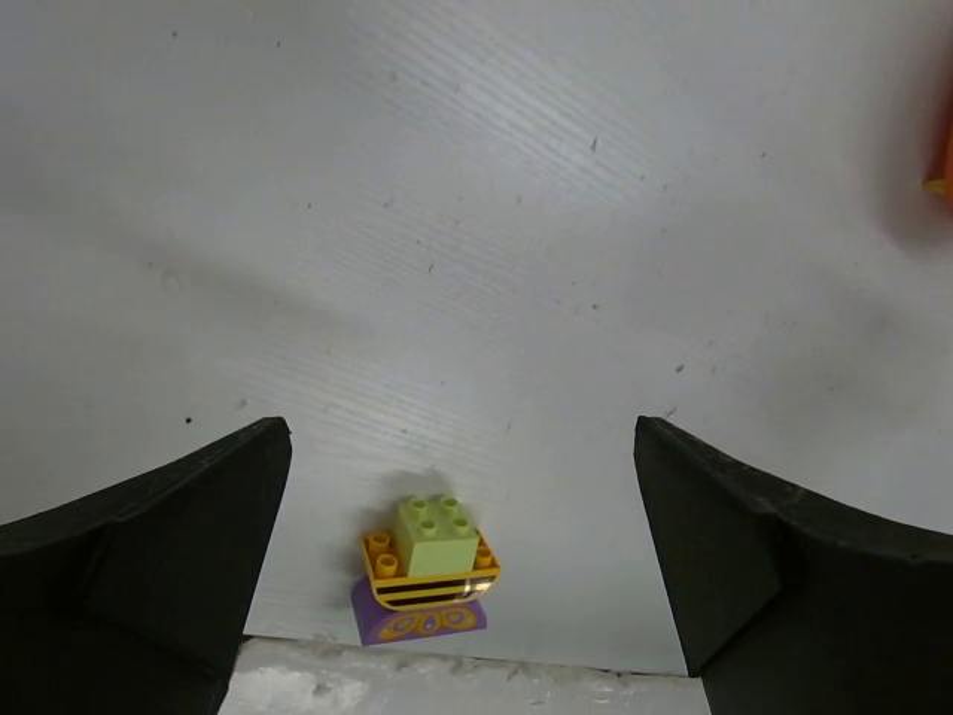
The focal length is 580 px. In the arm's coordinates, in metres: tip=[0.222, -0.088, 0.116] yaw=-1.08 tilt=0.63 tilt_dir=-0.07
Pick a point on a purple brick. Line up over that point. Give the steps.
Purple brick: pixel (381, 624)
Where the gripper would land: (374, 319)
Offset right in the image ≈ -0.012 m
Offset up in the image ≈ -0.137 m
Image right, in the arm's axes = (cos(yaw), sin(yaw)) = (cos(-1.08), sin(-1.08)) = (0.471, -0.882)
Image up, in the arm's axes = (-sin(yaw), cos(yaw)) = (0.882, 0.471)
Move = offset right × image right + offset up × image up = -0.012 × (0.471, -0.882) + (-0.137) × (0.882, 0.471) = (-0.126, -0.054) m
New position = tip + move = (0.222, -0.088) + (-0.126, -0.054) = (0.096, -0.142) m
Length of the move = √((-0.126)² + (-0.054)²) = 0.137 m
Lined up already (within 0.02 m)? 0.137 ≥ 0.02, so no
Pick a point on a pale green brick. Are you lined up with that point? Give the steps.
Pale green brick: pixel (435, 535)
Where the gripper would land: (374, 319)
Offset right in the image ≈ 0.015 m
Offset up in the image ≈ -0.097 m
Image right, in the arm's axes = (cos(yaw), sin(yaw)) = (cos(-1.08), sin(-1.08)) = (0.471, -0.882)
Image up, in the arm's axes = (-sin(yaw), cos(yaw)) = (0.882, 0.471)
Move = offset right × image right + offset up × image up = 0.015 × (0.471, -0.882) + (-0.097) × (0.882, 0.471) = (-0.078, -0.059) m
New position = tip + move = (0.222, -0.088) + (-0.078, -0.059) = (0.144, -0.147) m
Length of the move = √((-0.078)² + (-0.059)²) = 0.098 m
Lined up (within 0.02 m)? 0.098 ≥ 0.02, so no
